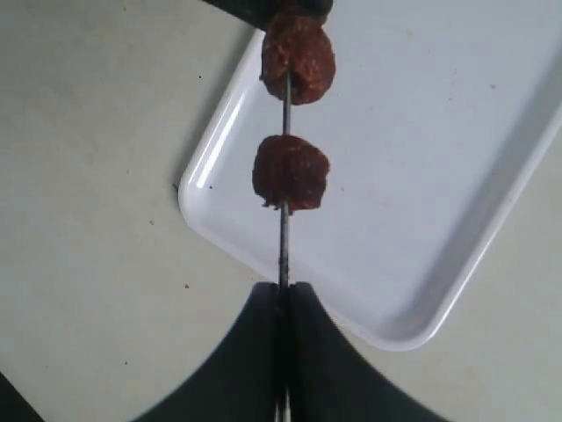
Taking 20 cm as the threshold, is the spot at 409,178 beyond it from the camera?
yes

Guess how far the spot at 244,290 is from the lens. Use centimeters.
30.1 cm

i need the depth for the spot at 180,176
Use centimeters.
31.8 cm

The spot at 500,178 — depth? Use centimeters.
25.4 cm

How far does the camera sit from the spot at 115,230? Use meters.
0.333 m

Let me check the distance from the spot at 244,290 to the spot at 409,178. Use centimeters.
13.4 cm

